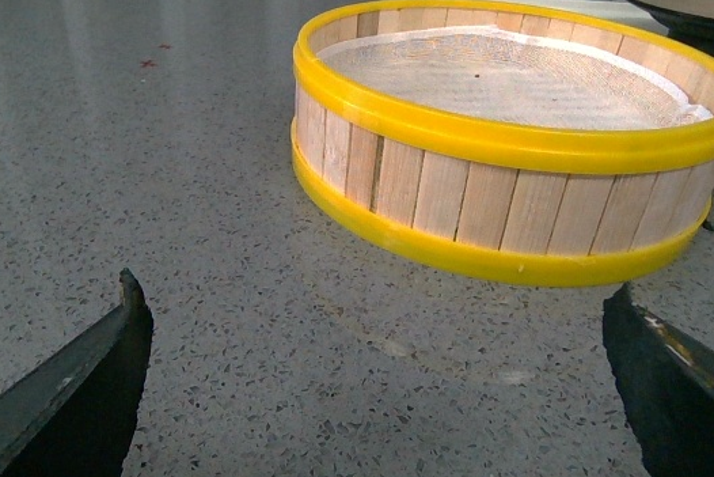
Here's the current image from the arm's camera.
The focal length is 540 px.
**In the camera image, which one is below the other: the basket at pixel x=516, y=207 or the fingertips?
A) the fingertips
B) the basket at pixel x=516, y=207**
A

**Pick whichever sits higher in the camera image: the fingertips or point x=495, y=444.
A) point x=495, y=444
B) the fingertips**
B

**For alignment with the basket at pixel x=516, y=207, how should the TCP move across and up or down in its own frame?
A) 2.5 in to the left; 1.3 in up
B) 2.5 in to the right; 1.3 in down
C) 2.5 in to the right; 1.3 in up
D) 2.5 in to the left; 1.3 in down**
B

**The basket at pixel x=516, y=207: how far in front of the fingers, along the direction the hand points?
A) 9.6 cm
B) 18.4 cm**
A

